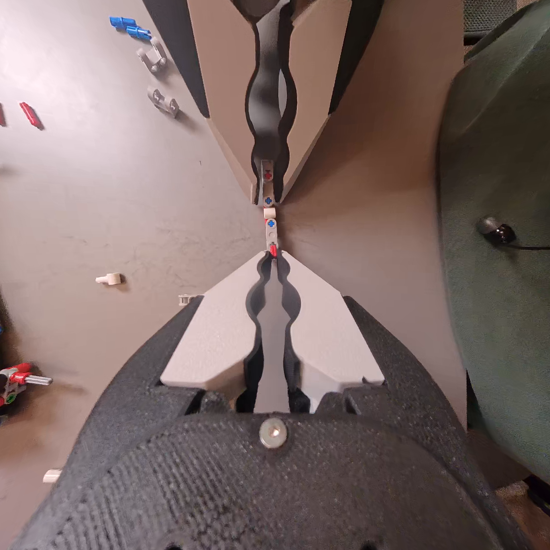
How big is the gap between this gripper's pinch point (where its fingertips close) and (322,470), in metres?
0.120

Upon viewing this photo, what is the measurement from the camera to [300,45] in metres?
0.100

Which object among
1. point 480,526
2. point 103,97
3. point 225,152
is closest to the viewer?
point 480,526

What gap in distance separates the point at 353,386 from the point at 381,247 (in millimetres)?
153

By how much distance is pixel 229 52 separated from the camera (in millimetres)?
98

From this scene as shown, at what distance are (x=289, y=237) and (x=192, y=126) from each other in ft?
0.359

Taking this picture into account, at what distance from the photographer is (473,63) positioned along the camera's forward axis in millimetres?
171

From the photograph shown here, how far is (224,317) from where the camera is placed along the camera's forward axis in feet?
0.280

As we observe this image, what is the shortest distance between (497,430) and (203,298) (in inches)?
10.41

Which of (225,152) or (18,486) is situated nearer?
(225,152)

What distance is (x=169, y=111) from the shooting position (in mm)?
161

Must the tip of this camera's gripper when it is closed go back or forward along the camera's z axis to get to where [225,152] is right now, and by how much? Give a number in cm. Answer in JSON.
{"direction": "back", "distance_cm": 1.9}

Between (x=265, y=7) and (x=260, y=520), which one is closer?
(x=260, y=520)

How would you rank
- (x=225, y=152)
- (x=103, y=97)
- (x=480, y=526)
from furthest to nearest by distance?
(x=103, y=97) > (x=225, y=152) > (x=480, y=526)

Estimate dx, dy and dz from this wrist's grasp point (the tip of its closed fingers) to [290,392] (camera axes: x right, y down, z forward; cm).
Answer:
(1.3, 11.3, 4.0)

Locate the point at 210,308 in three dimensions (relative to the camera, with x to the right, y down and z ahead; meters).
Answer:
(-0.025, 0.013, 0.089)

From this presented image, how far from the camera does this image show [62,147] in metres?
0.165

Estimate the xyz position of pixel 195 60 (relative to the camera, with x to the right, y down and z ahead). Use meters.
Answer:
(-0.034, -0.091, 0.098)

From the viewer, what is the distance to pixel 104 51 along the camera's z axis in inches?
6.39

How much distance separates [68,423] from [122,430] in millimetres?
198

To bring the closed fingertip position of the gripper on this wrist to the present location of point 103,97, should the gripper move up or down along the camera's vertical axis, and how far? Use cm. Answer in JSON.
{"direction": "up", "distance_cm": 11.2}

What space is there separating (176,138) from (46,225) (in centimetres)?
11.4

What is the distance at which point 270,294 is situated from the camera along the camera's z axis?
0.187 metres

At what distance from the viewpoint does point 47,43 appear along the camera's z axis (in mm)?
159

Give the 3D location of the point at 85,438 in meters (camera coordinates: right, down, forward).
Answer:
(-0.043, 0.037, 0.052)

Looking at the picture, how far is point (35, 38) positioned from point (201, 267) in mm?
190
